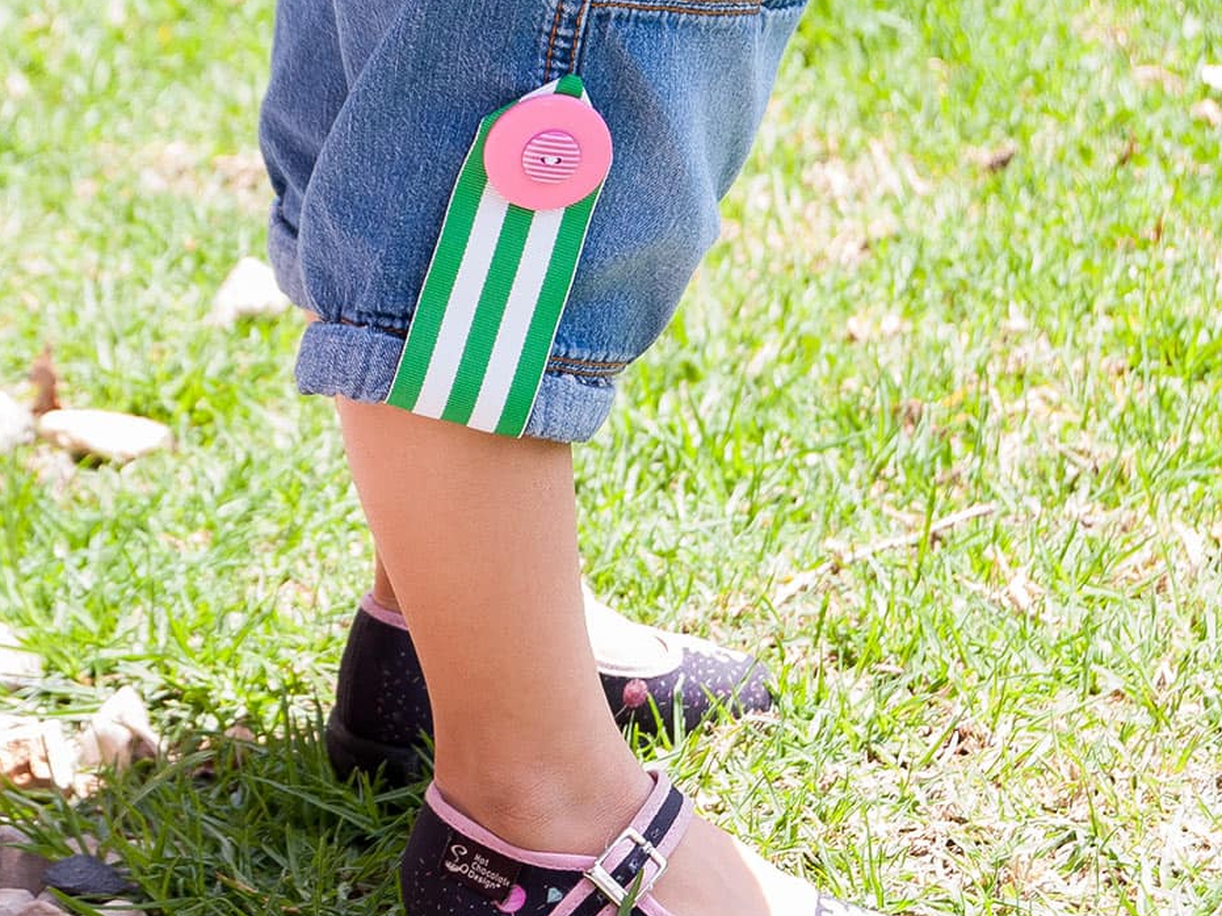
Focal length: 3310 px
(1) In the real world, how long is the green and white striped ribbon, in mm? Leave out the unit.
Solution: 103
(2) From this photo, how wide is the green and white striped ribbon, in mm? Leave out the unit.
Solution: 39
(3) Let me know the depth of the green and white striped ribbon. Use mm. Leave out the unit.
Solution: 938
